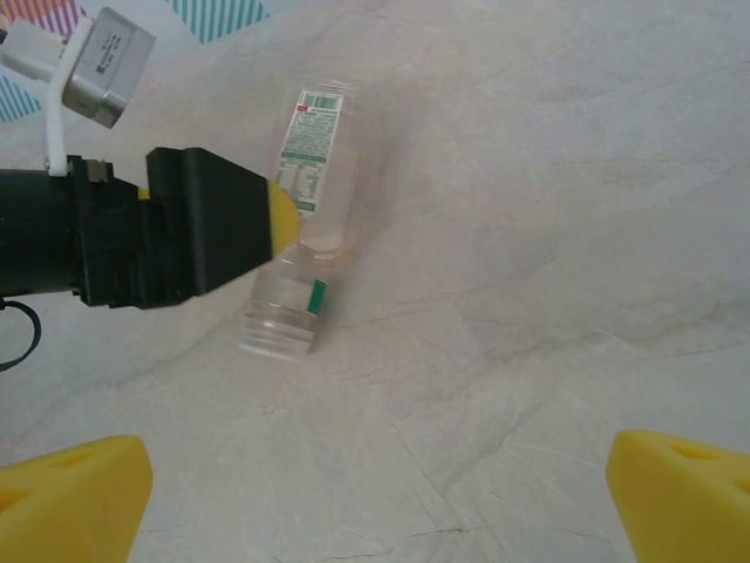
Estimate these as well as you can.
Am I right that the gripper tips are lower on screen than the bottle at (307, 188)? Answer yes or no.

Yes.

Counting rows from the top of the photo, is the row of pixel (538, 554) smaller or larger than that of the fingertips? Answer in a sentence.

The row number is larger for pixel (538, 554).

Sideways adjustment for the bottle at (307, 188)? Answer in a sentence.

The lateral shift required before the jaws line up with the bottle at (307, 188) is 4 centimetres to the left.

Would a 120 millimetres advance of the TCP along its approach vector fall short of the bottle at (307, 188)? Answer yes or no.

yes

